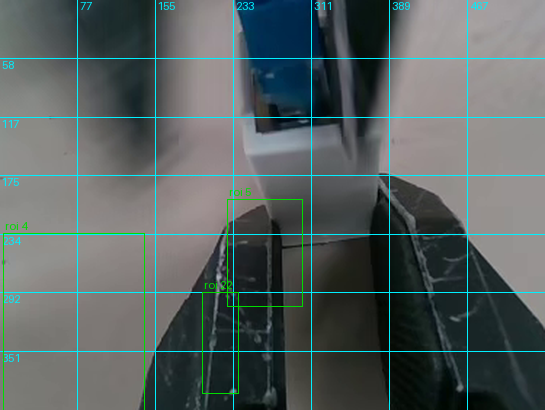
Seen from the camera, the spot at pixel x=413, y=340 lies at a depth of 66 mm.
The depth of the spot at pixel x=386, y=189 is 90 mm.
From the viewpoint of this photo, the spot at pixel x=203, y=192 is 103 mm away.
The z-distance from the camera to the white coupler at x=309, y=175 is 79 mm.
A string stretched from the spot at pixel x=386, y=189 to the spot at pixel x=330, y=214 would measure 9 mm.
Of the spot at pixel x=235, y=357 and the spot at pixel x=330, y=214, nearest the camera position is the spot at pixel x=235, y=357.
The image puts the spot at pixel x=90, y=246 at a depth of 105 mm.
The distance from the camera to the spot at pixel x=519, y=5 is 110 mm.
